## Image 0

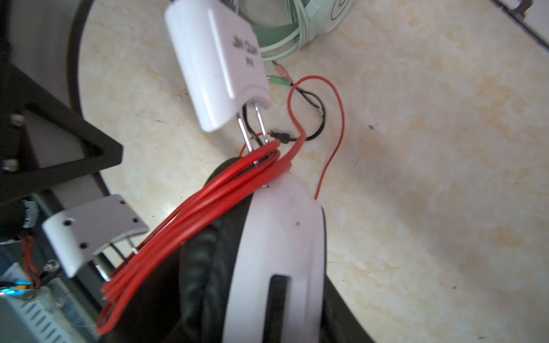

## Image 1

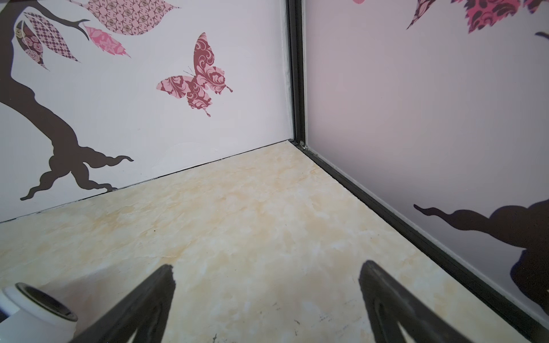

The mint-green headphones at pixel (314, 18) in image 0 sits 25cm from the camera.
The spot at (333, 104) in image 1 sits 45cm from the camera.
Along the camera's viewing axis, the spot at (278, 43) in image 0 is 26cm out.
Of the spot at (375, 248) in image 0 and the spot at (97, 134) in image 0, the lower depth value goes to the spot at (97, 134) in image 0.
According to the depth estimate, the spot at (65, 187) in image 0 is 12cm from the camera.
